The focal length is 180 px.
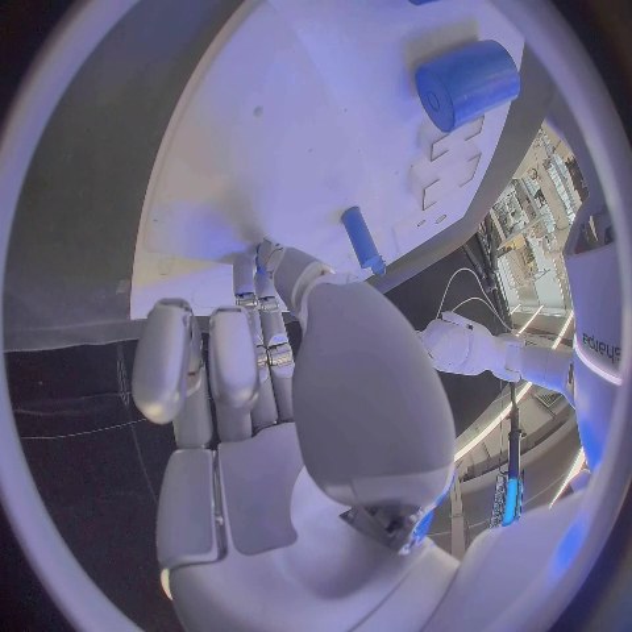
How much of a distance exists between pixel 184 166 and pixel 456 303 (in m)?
0.84

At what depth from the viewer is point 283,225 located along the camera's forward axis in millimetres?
137

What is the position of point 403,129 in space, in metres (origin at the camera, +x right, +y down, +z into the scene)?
(0.063, -0.099, 0.084)

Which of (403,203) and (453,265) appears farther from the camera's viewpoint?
(453,265)

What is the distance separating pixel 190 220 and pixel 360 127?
0.372 ft

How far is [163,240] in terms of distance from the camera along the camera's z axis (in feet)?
0.30

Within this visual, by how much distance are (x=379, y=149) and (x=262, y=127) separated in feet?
0.26

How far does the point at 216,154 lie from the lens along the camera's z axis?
6.8cm

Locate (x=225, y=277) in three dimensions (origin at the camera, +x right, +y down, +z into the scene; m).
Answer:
(-0.082, -0.030, 0.163)

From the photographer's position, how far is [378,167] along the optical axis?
0.11m

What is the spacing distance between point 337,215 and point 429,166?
0.09m

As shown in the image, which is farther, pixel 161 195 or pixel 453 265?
pixel 453 265

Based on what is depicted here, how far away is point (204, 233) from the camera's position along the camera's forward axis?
0.353 feet

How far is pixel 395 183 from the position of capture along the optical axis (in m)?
0.13

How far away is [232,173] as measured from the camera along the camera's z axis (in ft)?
0.27

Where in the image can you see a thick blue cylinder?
[469,82]

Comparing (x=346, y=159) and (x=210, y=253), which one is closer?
(x=346, y=159)

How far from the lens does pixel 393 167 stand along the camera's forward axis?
116mm

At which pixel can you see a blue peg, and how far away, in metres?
(362,240), 0.124 metres
